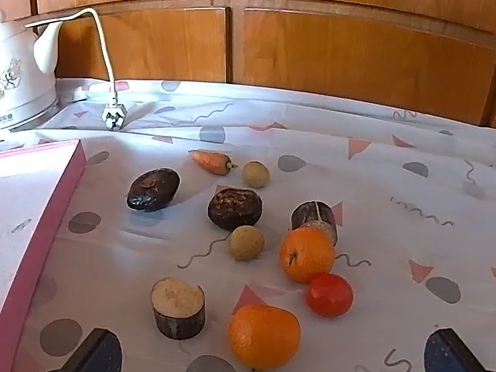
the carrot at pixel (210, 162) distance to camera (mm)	370
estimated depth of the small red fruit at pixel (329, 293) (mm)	235
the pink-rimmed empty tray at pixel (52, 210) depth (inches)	11
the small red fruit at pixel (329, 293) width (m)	0.03
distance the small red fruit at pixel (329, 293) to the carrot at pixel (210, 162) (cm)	20
